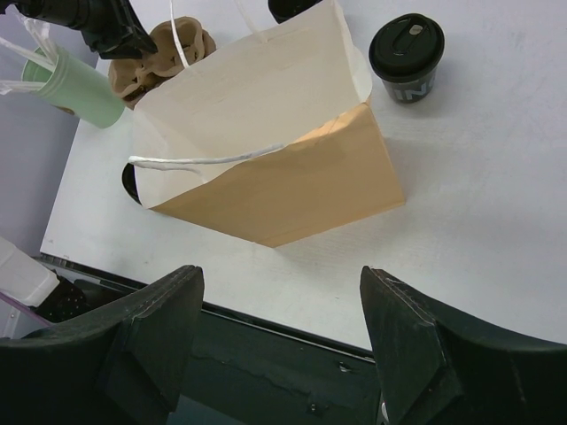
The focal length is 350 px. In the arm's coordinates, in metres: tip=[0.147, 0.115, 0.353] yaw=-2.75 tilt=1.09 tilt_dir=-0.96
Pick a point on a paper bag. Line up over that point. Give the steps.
Paper bag: at (292, 186)
Where the gripper would land: (381, 268)
Error right in the picture ≈ -0.052 m
Error up in the picture ≈ 0.072 m
Picture right, in the arm's axes = (cos(yaw), sin(yaw)) = (cos(-2.75), sin(-2.75)) = (-0.924, -0.382)
Picture up, in the arm's axes = (-sin(yaw), cos(yaw)) = (0.382, -0.924)
Move = error right × picture right + error up × picture up = -0.052 × (-0.924, -0.382) + 0.072 × (0.382, -0.924) = (0.076, -0.047) m
Goal = tip + move = (0.147, 0.115) + (0.076, -0.047) = (0.223, 0.068) m
Length of the move = √(0.076² + (-0.047)²) = 0.089 m
Lined up already (within 0.02 m)? 0.089 ≥ 0.02, so no
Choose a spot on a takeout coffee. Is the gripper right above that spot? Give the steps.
Takeout coffee: at (405, 49)
Where the gripper would land: (381, 268)
Error right in the picture ≈ 0.052 m
Error up in the picture ≈ 0.260 m
Picture right, in the arm's axes = (cos(yaw), sin(yaw)) = (cos(-2.75), sin(-2.75)) = (-0.924, -0.382)
Picture up, in the arm's axes = (-sin(yaw), cos(yaw)) = (0.382, -0.924)
Move = error right × picture right + error up × picture up = 0.052 × (-0.924, -0.382) + 0.260 × (0.382, -0.924) = (0.051, -0.260) m
Goal = tip + move = (0.147, 0.115) + (0.051, -0.260) = (0.198, -0.145) m
Length of the move = √(0.051² + (-0.260)²) = 0.265 m
Lined up (within 0.02 m)? 0.265 ≥ 0.02, so no
